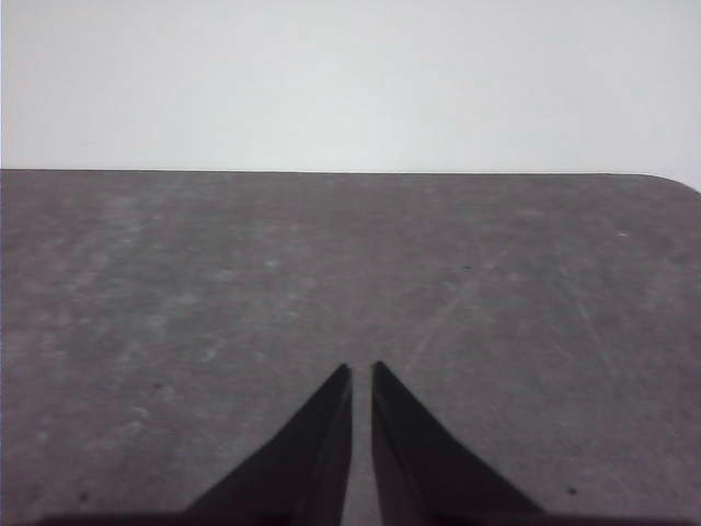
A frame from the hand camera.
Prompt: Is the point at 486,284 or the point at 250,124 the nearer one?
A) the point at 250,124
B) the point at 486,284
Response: B

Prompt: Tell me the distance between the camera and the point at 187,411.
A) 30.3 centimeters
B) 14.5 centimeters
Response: A

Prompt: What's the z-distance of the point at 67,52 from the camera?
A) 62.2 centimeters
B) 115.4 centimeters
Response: A

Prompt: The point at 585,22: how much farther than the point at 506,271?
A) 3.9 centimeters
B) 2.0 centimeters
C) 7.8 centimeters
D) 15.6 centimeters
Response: D

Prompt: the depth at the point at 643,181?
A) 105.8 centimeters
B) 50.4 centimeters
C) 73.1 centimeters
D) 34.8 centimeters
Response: C

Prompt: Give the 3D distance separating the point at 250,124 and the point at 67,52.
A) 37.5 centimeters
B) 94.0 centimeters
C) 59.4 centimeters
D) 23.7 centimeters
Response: D

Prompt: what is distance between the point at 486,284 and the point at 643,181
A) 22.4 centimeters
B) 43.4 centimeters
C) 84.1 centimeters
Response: B

